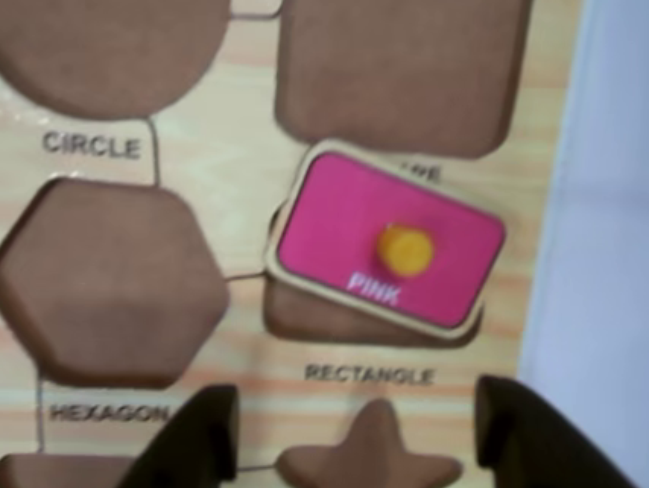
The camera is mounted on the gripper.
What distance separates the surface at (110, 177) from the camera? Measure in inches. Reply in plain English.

The surface at (110, 177) sits 14.5 in from the camera.

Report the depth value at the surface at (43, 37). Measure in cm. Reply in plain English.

Looking through the camera, the surface at (43, 37) is about 35.1 cm away.

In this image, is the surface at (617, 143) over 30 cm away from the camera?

Yes

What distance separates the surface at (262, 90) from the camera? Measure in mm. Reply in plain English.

The surface at (262, 90) appears at a camera distance of 363 mm.

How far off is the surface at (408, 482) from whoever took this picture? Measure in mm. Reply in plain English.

From the viewpoint of this photo, the surface at (408, 482) is 423 mm away.

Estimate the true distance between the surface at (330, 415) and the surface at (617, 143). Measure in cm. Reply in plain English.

A straight line from the surface at (330, 415) to the surface at (617, 143) would be 12.1 cm long.

